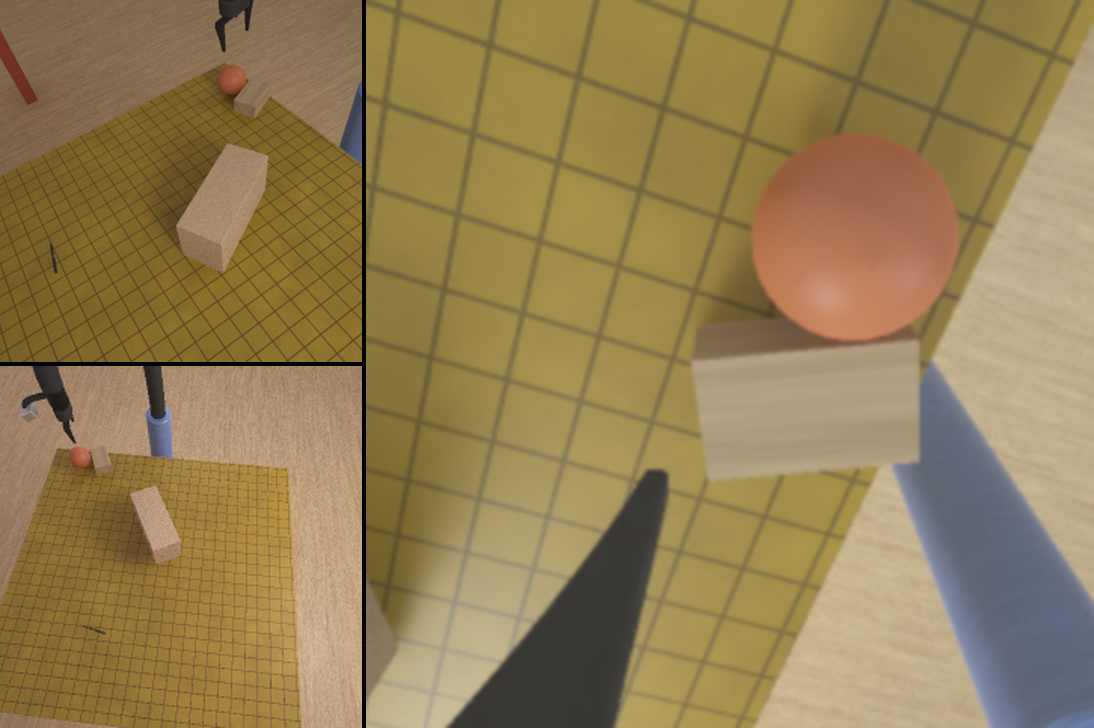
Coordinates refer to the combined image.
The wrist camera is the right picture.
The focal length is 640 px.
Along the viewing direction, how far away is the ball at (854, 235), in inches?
6.8 in

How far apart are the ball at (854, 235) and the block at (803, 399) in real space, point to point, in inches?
2.9 in

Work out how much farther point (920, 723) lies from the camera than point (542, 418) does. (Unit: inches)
55.1 in

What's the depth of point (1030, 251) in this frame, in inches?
45.5 in

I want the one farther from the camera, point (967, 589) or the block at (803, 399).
point (967, 589)

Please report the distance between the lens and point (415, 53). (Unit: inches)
8.6 in

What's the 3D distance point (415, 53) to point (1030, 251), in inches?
45.6 in

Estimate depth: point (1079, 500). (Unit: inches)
54.5 in

